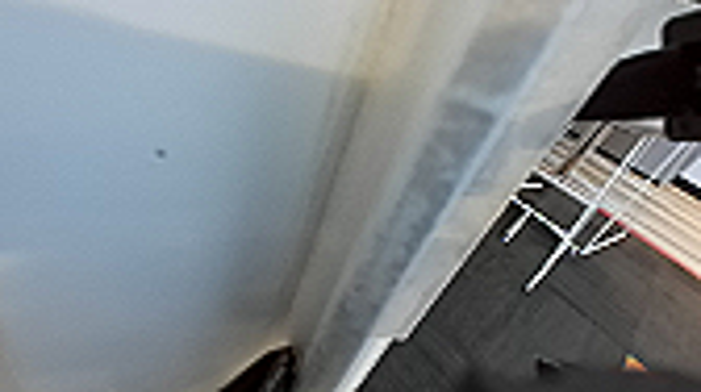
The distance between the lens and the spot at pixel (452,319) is 1.39 m.
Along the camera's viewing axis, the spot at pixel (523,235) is 1.87 m out.
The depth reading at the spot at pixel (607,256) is 1.92 m.
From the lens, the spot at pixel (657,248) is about 2.08 m away.
